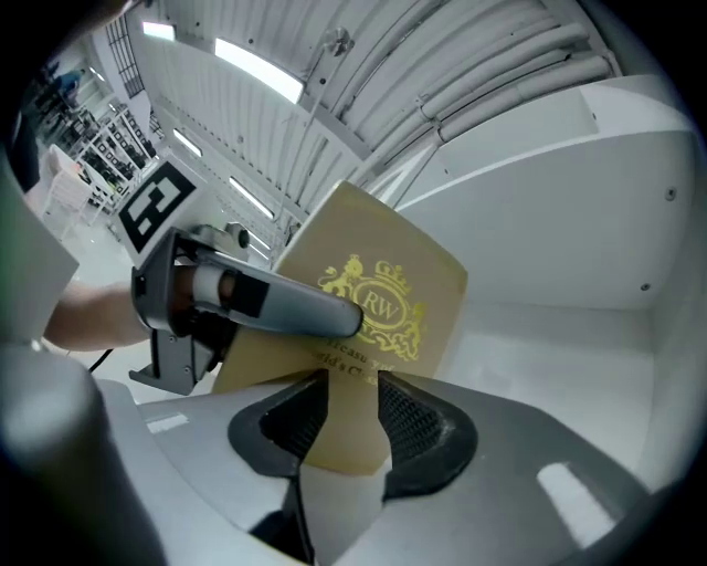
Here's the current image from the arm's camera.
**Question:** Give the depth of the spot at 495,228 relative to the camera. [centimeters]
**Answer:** 16.5 cm

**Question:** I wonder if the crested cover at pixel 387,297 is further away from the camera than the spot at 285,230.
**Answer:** no

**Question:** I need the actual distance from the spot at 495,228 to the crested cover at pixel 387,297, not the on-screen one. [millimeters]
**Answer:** 180 mm

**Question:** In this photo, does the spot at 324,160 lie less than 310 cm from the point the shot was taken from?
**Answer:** yes

